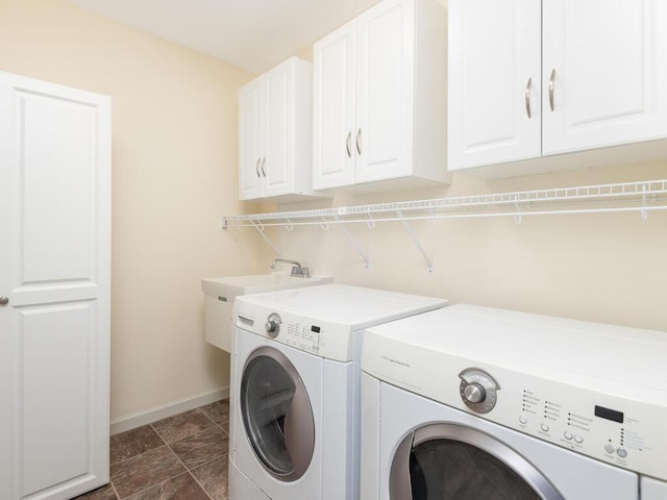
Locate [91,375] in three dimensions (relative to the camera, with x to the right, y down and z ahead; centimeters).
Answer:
(-119, 62, 171)

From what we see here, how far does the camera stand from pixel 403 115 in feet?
4.93

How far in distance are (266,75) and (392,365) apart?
2.01 m

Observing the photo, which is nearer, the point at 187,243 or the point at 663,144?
the point at 663,144

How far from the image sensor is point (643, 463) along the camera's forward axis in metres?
0.60

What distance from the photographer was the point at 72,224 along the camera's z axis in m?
1.65

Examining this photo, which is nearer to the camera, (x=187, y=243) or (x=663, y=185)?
(x=663, y=185)

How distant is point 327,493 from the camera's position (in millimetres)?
1134

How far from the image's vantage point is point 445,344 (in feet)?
3.08

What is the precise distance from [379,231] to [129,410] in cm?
199

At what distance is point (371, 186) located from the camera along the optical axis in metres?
1.84

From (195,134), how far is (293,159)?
942mm

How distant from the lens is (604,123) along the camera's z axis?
1002 millimetres

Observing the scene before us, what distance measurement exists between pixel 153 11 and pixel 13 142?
3.79 ft

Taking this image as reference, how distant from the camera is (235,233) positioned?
2.78 metres

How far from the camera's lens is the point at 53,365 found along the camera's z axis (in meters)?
1.61

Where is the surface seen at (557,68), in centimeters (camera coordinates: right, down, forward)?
(69, -56, 108)

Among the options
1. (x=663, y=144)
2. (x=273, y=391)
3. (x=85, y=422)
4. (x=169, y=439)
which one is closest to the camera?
(x=663, y=144)

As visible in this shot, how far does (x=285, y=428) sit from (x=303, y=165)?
1.43 m

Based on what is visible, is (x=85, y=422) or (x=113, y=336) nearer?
(x=85, y=422)

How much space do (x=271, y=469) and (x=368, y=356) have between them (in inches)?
28.5

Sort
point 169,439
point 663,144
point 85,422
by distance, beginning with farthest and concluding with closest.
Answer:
1. point 169,439
2. point 85,422
3. point 663,144

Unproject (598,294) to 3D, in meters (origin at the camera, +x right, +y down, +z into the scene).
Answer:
(0.98, 0.16, 1.29)
